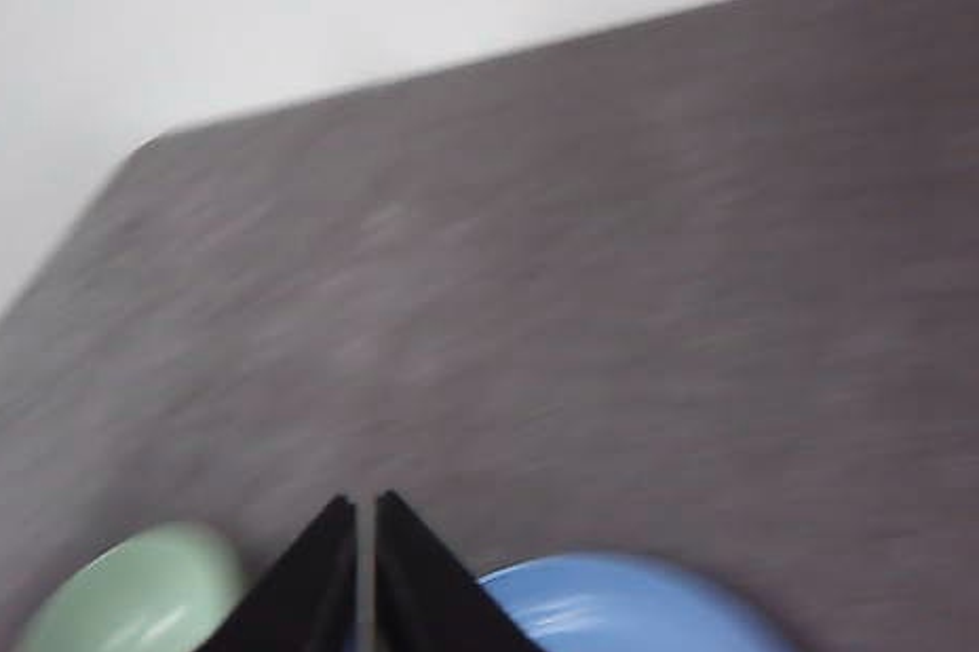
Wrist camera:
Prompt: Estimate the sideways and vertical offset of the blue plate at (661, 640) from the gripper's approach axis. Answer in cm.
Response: Go 12.4cm right and 20.3cm down.

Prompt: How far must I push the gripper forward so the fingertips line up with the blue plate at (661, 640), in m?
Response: The blue plate at (661, 640) is 0.213m ahead.

